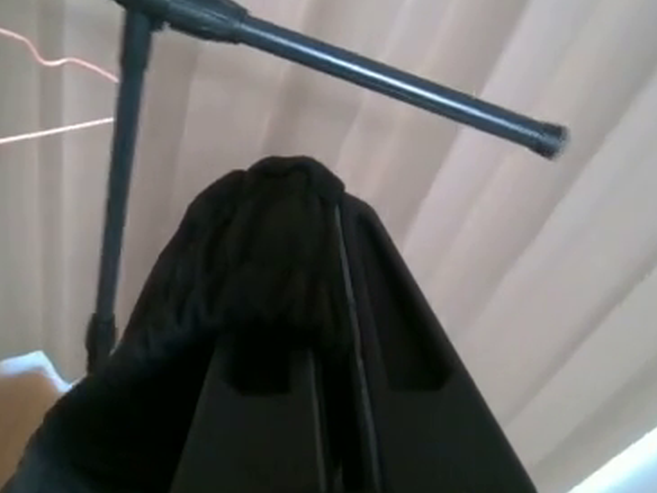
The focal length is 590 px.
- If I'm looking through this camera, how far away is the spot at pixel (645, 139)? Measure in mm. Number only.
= 833
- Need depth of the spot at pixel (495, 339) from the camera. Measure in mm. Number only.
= 1129
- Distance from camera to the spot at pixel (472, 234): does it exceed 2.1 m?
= No
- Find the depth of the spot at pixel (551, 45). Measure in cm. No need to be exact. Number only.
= 77
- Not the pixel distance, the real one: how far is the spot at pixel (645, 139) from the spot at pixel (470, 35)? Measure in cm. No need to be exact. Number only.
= 28
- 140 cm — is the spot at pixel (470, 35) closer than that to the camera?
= Yes
